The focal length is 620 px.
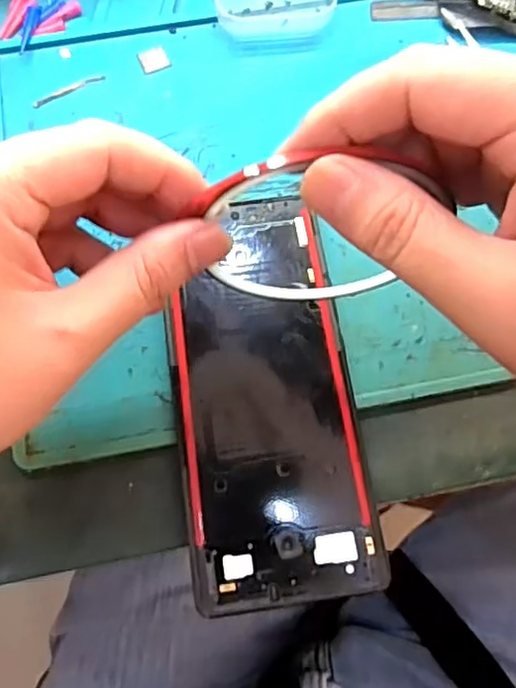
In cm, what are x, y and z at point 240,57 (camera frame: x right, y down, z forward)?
(-0.9, -14.9, 30.2)

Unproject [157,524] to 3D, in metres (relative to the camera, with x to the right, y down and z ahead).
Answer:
(-0.041, 0.071, 0.260)

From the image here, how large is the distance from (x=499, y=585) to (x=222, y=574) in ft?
1.11

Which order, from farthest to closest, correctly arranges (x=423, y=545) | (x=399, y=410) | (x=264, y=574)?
(x=423, y=545) → (x=399, y=410) → (x=264, y=574)

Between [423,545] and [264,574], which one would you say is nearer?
[264,574]

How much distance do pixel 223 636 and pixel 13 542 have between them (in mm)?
231

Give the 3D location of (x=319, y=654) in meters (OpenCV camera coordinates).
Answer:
(0.041, 0.215, 0.485)

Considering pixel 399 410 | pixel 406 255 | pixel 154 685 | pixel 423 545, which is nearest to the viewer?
pixel 406 255

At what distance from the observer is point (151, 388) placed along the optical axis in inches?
10.62

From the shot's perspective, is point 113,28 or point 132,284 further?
point 113,28

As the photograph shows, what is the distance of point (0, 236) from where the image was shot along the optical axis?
151 mm

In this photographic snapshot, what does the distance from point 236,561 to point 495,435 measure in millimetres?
120

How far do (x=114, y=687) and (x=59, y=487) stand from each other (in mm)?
235

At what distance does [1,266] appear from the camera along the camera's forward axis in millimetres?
153

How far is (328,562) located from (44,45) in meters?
0.28

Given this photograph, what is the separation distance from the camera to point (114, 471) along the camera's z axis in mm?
264

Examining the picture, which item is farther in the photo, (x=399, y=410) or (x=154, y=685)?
(x=154, y=685)

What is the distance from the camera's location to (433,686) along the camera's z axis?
477 millimetres

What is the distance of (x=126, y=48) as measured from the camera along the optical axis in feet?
0.97

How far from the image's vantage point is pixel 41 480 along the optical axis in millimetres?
263

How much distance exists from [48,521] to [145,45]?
0.23 metres

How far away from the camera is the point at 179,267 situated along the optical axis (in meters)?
0.18

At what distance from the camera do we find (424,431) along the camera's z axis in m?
0.28
